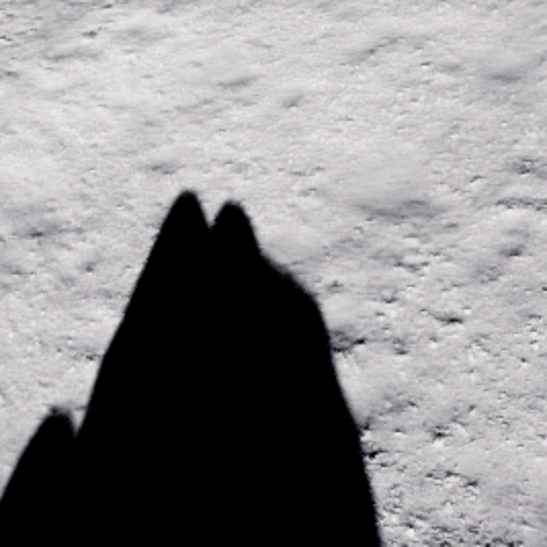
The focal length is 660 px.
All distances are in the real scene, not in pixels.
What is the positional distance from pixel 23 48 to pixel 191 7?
389 cm

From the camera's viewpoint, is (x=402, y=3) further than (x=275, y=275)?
Yes

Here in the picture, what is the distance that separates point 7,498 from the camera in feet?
27.6

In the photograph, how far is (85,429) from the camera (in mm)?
8732

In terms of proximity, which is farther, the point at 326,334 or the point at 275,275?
the point at 275,275

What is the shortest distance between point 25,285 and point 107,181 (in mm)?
2156

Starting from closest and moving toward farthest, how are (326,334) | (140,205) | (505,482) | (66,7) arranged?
(505,482)
(326,334)
(140,205)
(66,7)

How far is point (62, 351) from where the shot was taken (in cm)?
941

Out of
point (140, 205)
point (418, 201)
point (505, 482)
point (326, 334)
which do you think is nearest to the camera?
point (505, 482)

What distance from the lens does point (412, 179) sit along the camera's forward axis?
30.4 feet

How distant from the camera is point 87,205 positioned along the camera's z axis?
10626 mm

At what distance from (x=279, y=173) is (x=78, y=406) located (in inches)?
171

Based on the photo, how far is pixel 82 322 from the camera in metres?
9.56

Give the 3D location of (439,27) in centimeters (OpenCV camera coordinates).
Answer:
(267, -397, 1048)

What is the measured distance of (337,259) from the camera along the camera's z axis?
9.02m

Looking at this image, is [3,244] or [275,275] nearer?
[275,275]

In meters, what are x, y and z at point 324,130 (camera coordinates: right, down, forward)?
(0.78, -2.24, 10.16)

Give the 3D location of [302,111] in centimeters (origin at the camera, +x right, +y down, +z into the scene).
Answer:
(46, -261, 1045)

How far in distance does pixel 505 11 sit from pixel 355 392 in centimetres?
642

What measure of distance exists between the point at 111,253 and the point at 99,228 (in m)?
0.57

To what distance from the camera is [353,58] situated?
10.7 metres

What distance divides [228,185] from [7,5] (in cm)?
838

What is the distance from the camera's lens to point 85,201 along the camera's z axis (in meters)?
10.7
